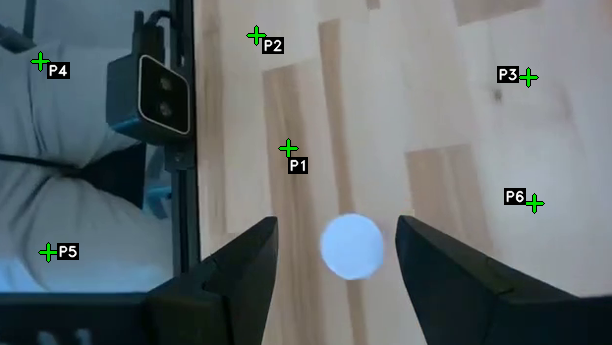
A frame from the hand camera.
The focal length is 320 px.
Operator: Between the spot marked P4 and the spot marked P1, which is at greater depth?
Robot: the spot marked P4
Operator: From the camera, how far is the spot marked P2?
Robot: 23.6 centimeters
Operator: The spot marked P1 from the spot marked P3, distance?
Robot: 14.8 centimeters
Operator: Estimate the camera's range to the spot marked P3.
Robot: 18.0 centimeters
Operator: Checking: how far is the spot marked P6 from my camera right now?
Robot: 16.8 centimeters
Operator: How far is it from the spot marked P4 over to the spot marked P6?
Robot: 74.8 centimeters
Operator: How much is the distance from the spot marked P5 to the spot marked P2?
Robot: 50.2 centimeters
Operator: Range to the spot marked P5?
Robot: 49.5 centimeters
